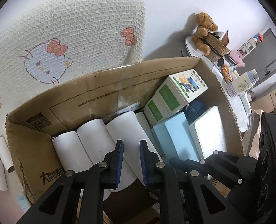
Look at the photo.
| camera depth of the green-and-white cartoon carton near (x=182, y=88) | 15.3 centimetres |
| 3D dist the point at (x=134, y=135) to the green-and-white cartoon carton near (x=182, y=88) | 9.6 centimetres |
| the open cardboard box near (x=99, y=95) observed depth | 11.5 centimetres |
| the light blue box near (x=177, y=135) z distance from camera | 16.3 centimetres |
| the knitted cat-print cushion near (x=71, y=30) distance from viewpoint | 13.9 centimetres |
| the point at (x=97, y=67) depth | 28.2 centimetres |
| the point at (x=168, y=63) z-depth | 13.9 centimetres |
